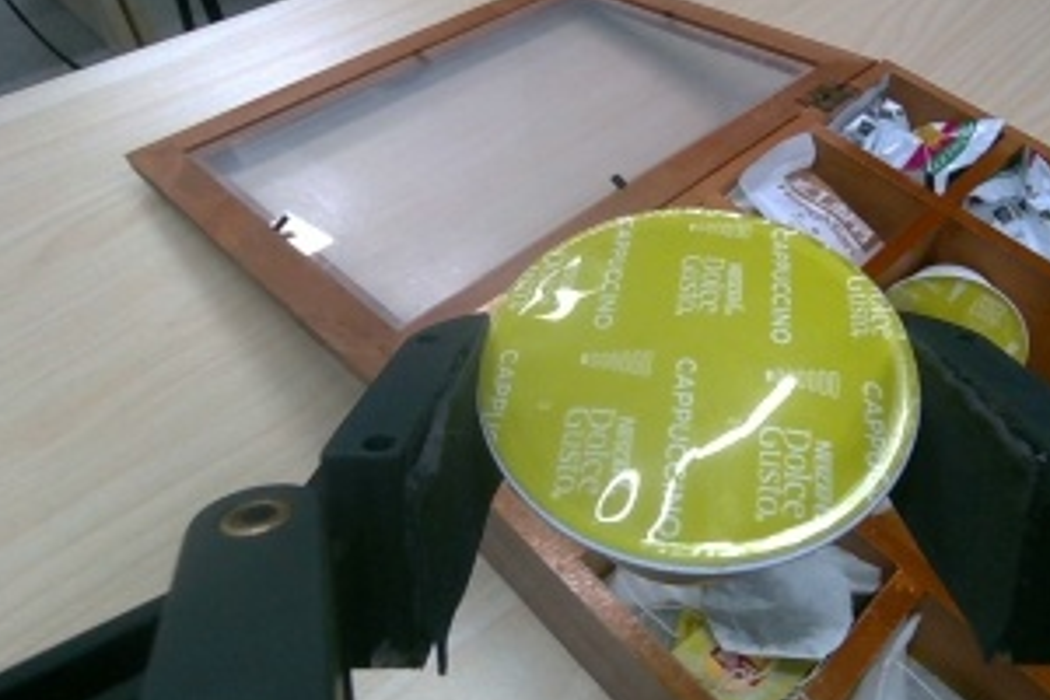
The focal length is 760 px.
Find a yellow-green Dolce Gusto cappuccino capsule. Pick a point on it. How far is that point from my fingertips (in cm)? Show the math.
Where the fingertips would meet: pixel (681, 372), depth ~ 11.4 cm
Yellow-green Dolce Gusto cappuccino capsule: pixel (701, 386), depth ~ 8.9 cm
Ahead = object depth - fingertip depth = 8.9 - 11.4 = -2.5 cm
Right of the fingertips ~ 0.0 cm
Down from the fingertips ~ 0.0 cm
Total distance = sqrt(ahead**2 + right**2 + down**2) = sqrt((-2.5)**2 + 0.0**2 + 0.0**2) = 2.5 cm
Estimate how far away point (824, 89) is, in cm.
31.9
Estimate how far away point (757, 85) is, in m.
0.354
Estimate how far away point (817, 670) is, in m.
0.171
